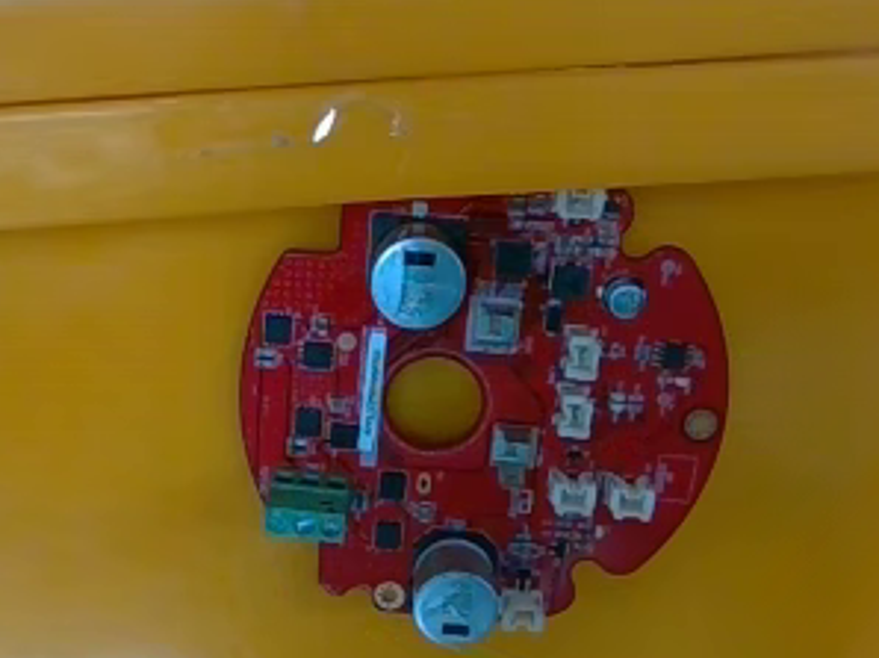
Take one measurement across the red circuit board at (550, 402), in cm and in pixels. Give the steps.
Actual size ≈ 9.4 cm
Edge pixels: (240, 402), (727, 402)
Apparent size = 727 - 240 = 487 px
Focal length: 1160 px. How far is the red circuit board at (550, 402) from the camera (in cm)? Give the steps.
Depth = focal length · actual size / apparent size = 1160 · 9.4 / 487 = 22.4 cm
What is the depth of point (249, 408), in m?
0.23
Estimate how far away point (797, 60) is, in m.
0.15
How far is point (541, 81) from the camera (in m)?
0.14
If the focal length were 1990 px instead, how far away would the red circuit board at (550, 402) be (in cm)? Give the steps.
Depth = focal length · actual size / apparent size = 1990 · 9.4 / 487 = 38.4 cm
